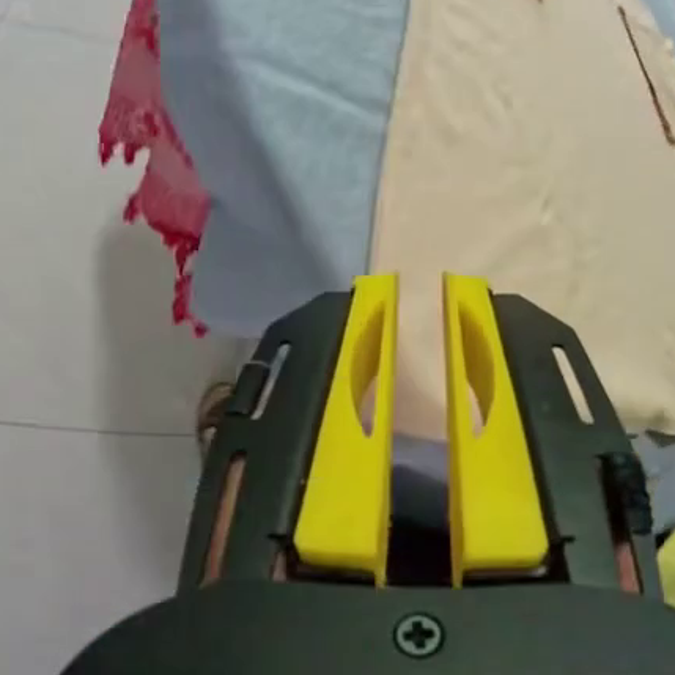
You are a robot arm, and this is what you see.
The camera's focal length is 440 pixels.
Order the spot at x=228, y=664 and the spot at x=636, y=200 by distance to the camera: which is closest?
the spot at x=228, y=664
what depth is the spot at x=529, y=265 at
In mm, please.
354 millimeters
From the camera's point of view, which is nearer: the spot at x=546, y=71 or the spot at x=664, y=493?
the spot at x=546, y=71
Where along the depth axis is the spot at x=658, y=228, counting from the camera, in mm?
501 millimeters
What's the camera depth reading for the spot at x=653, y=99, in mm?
554 millimeters
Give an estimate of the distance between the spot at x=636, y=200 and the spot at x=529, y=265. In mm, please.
279 millimeters
